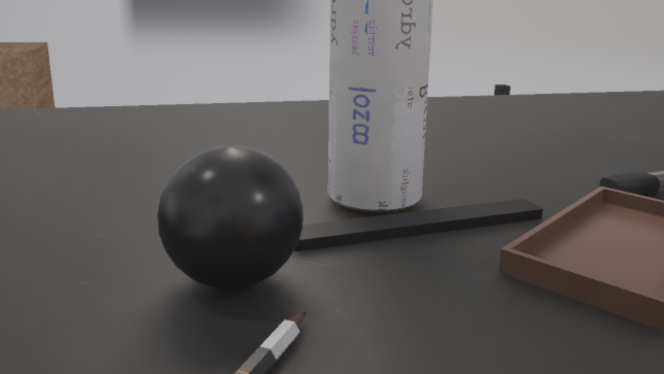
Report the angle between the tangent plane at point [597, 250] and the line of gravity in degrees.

90°

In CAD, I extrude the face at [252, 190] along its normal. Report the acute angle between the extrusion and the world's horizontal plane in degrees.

40°

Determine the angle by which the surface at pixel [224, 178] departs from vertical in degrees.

52°

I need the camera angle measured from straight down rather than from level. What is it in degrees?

71°

